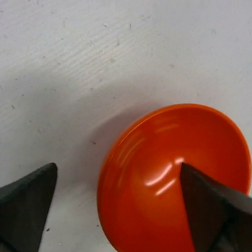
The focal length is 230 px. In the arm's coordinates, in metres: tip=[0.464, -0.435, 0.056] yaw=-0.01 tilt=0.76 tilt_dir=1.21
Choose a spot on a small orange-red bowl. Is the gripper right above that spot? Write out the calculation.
Small orange-red bowl: at (174, 185)
Going straight down, the gripper lands at: (116, 178)
Error right in the picture ~ 0.056 m
Error up in the picture ~ -0.018 m
Picture right, in the arm's axes = (cos(yaw), sin(yaw)) = (cos(-0.01), sin(-0.01)) = (1.000, -0.010)
Picture up, in the arm's axes = (-sin(yaw), cos(yaw)) = (0.010, 1.000)
Move = error right * picture right + error up * picture up = 0.056 * (1.000, -0.010) + (-0.018) * (0.010, 1.000) = (0.056, -0.019) m
Goal = tip + move = (0.464, -0.435) + (0.056, -0.019) = (0.520, -0.454) m
Distance to move = sqrt(0.056**2 + (-0.019)**2) = 0.059 m
Lined up (within 0.02 m)? 0.059 >= 0.02, so no
